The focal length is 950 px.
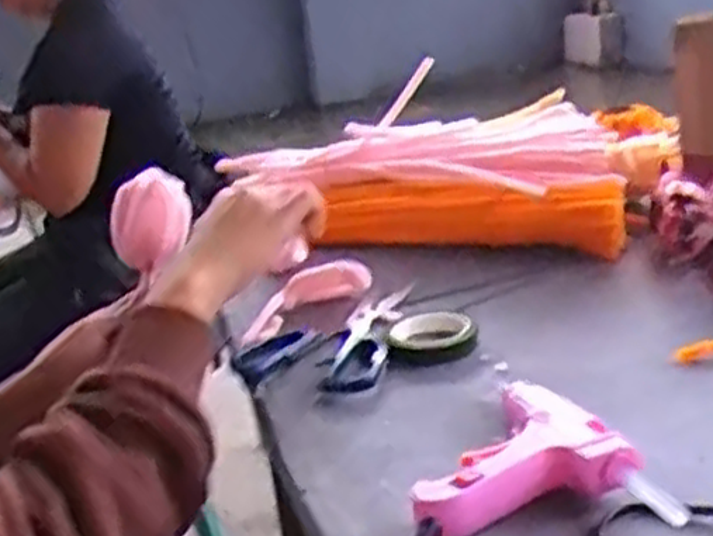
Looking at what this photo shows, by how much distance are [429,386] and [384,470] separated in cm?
9.4

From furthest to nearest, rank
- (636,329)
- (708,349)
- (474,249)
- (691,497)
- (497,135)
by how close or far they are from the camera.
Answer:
1. (497,135)
2. (474,249)
3. (636,329)
4. (708,349)
5. (691,497)

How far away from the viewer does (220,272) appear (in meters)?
0.634

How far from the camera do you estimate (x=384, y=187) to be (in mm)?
779

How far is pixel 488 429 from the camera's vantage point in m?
0.526

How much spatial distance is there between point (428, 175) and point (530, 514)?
384 millimetres

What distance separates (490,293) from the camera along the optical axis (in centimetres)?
72.1

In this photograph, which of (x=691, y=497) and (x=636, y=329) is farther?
(x=636, y=329)

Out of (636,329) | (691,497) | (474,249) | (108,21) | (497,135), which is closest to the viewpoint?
(691,497)

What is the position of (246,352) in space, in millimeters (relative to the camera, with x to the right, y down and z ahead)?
(-72, 56, 627)

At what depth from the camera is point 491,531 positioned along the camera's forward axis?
0.427 metres

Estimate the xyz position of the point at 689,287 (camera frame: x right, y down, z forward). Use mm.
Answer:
(243, 14, 687)

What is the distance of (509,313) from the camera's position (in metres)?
0.687

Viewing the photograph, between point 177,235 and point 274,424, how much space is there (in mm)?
254

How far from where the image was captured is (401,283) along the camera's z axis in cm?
72.2

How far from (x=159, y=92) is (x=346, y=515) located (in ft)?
3.865

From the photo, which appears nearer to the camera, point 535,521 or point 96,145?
point 535,521

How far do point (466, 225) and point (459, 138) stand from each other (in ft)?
0.402

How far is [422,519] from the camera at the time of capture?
422 mm

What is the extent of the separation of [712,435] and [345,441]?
19.4 centimetres

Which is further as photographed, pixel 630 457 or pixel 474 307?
pixel 474 307

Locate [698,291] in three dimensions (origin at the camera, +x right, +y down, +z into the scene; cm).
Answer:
(24.6, 1.7, 67.6)

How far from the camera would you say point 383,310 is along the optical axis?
68.2cm
